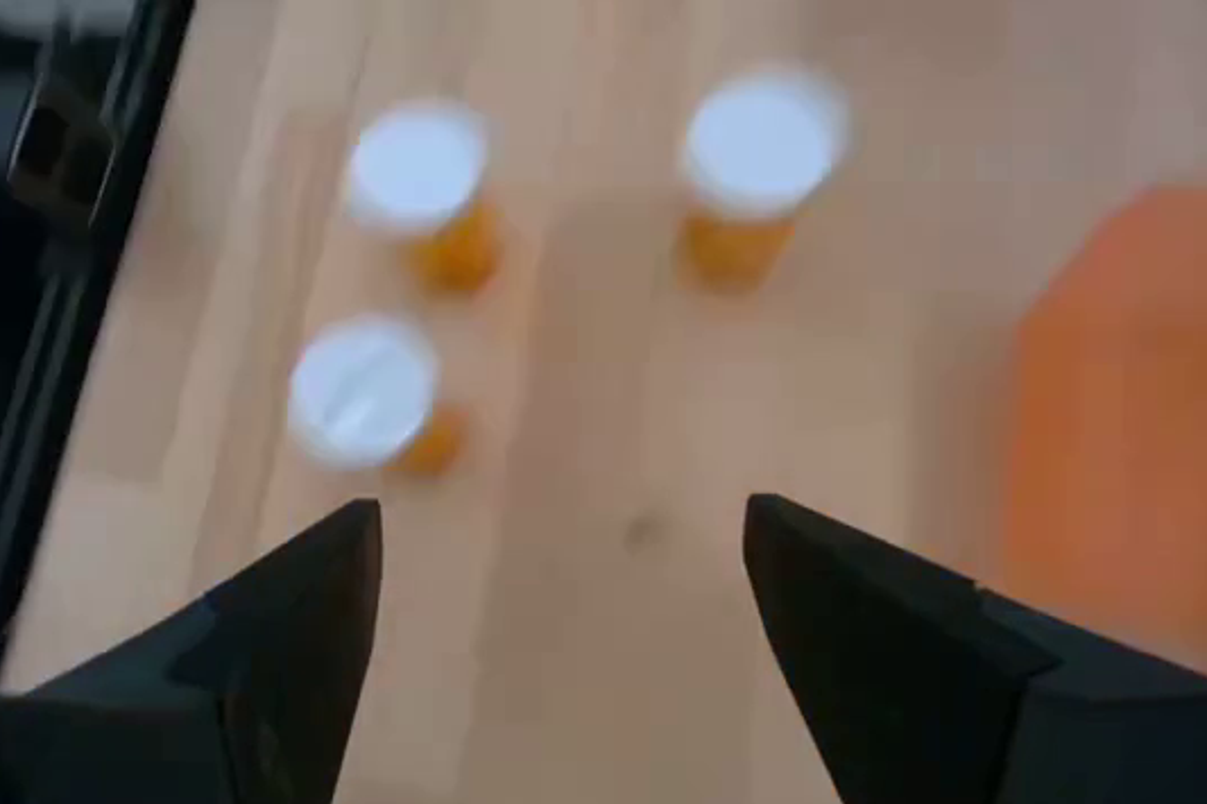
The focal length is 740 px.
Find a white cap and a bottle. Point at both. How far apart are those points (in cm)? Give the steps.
White cap: pixel (365, 372), depth ≈ 22.6 cm
Bottle: pixel (764, 148), depth ≈ 22.7 cm
Offset across the image ≈ 14.2 cm
Depth offset = 22.7 − 22.6 = 0.1 cm
Straight-line distance = √(offset across the image² + depth offset²) = √(14.2² + 0.1²) = 14.2 cm
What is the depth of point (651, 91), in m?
0.314
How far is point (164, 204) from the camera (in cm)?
32.6
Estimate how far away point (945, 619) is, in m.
0.068
